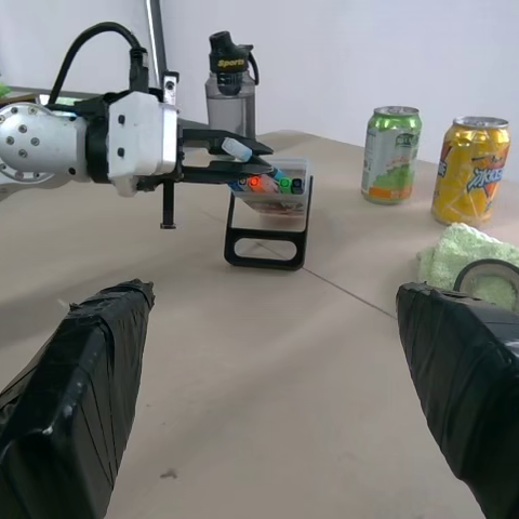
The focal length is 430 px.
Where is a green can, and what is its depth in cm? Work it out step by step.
Location: (394, 127)
Edges: (365, 151), (415, 158)
Size in pixels = √((415 − 365)² + (158 − 151)²) = 50 px
Physical size ≈ 5.7 cm
Distance from the camera = focal length × physical size ÷ size in pixels = 430 × 5.7 ÷ 50 = 49.0 cm
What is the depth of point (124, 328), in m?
0.082
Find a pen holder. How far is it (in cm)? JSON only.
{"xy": [267, 211], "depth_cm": 43.1}
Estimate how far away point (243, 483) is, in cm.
21.8
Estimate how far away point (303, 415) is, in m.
0.253
